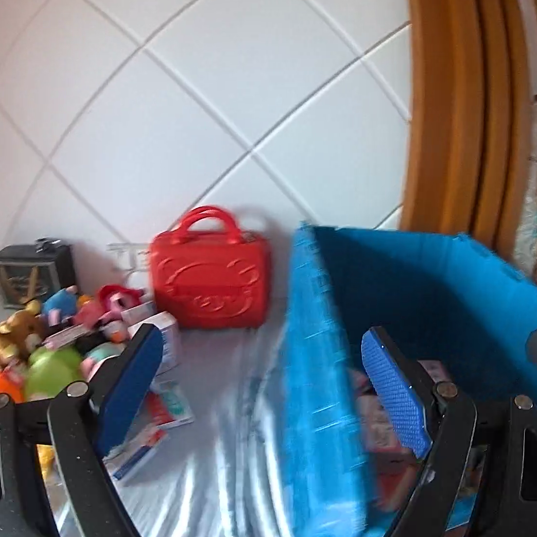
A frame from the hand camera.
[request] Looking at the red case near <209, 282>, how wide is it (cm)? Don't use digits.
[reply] Twenty-nine centimetres.
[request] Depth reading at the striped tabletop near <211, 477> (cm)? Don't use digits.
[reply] Thirty-six centimetres.
